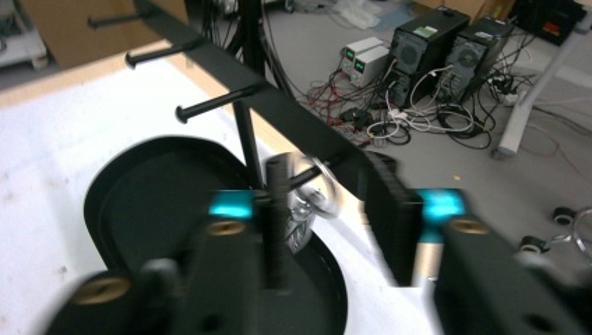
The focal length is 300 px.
For the spot at pixel x=367, y=164 versus the spot at pixel x=453, y=55, closer to the camera is the spot at pixel x=367, y=164.
The camera depth at the spot at pixel x=53, y=282 is 27.0 centimeters.
Depth comparison of the spot at pixel x=443, y=130 and the spot at pixel x=90, y=267: the farther is the spot at pixel x=443, y=130.
